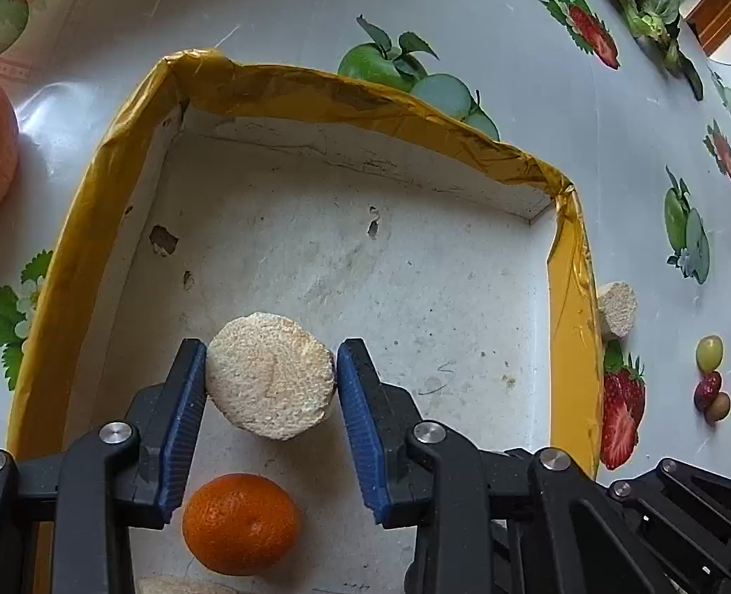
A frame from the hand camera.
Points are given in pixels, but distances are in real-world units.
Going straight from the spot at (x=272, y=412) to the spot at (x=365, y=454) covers 4.1 centimetres.
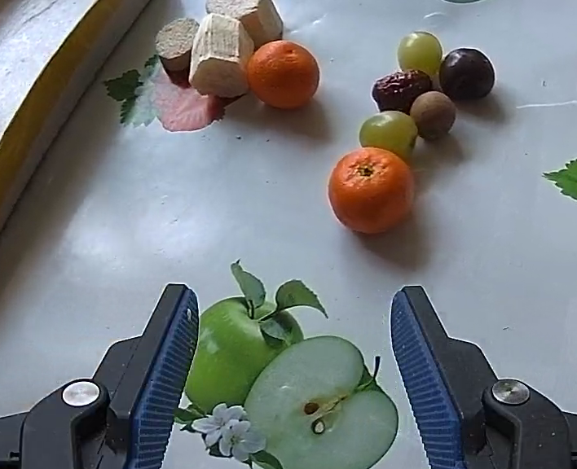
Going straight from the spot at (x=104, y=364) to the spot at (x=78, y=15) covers 31.3 centimetres.
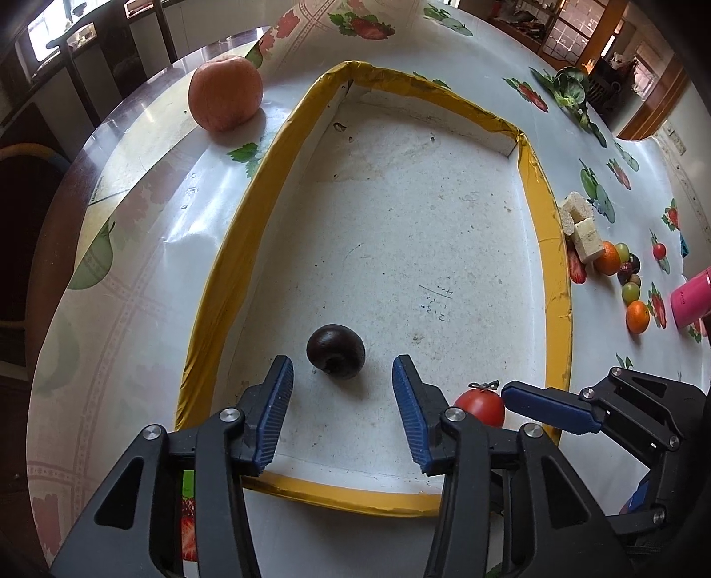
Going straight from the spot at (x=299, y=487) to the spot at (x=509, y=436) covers 7.5 centimetres.
